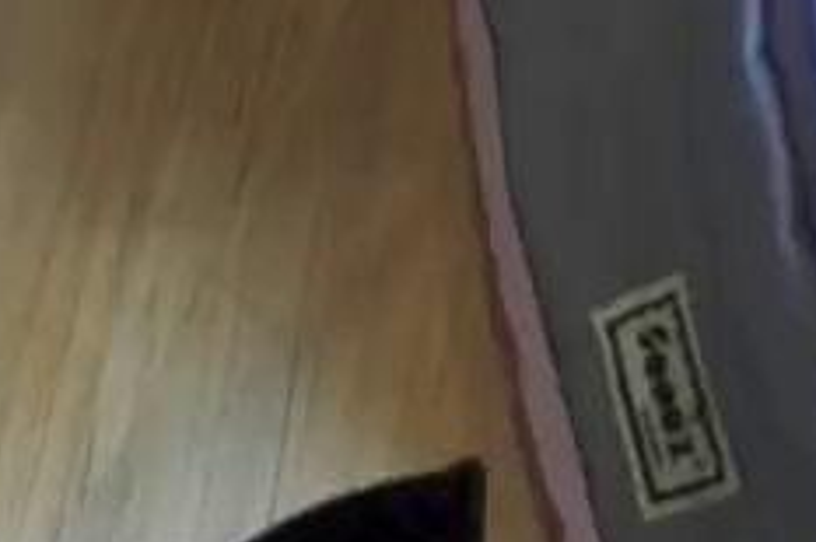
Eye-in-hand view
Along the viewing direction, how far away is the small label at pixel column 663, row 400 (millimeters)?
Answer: 212 mm, roughly.
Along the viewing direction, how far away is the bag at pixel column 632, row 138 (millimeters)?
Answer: 212 mm, roughly.
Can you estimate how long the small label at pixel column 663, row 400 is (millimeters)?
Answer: It's about 38 mm long.
